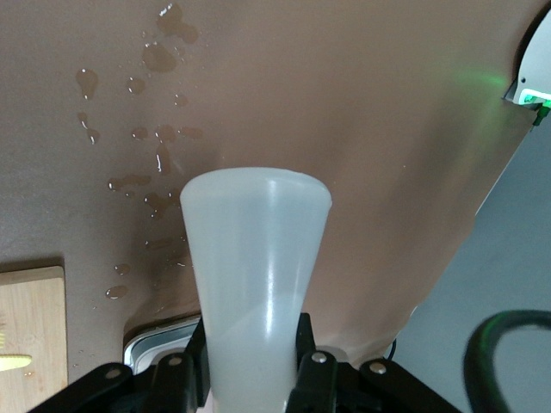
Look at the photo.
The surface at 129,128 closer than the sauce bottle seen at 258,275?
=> no
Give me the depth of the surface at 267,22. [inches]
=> about 10.8 in
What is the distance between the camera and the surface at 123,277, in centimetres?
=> about 33.5 cm
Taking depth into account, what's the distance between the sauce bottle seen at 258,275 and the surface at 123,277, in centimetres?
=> about 24.7 cm
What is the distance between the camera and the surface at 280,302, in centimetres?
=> about 14.5 cm
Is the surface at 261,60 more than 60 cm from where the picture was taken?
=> no
